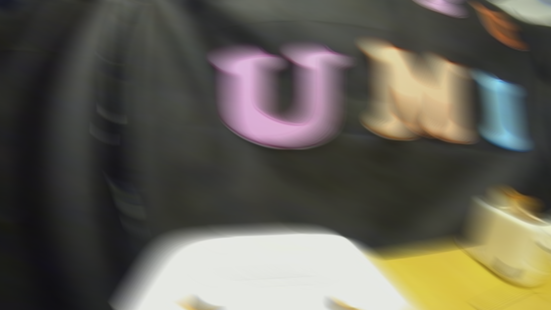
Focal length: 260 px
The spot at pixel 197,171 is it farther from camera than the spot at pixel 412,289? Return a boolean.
True
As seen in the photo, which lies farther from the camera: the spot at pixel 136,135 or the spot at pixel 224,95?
The spot at pixel 224,95.
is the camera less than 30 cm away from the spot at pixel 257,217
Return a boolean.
False
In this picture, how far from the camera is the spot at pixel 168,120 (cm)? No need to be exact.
About 58 cm.
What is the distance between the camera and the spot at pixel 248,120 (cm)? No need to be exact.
About 63 cm.
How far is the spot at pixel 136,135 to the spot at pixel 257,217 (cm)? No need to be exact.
About 39 cm.
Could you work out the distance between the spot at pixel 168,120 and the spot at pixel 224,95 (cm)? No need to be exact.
About 16 cm.
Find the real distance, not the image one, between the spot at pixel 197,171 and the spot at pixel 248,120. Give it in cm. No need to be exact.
About 19 cm.
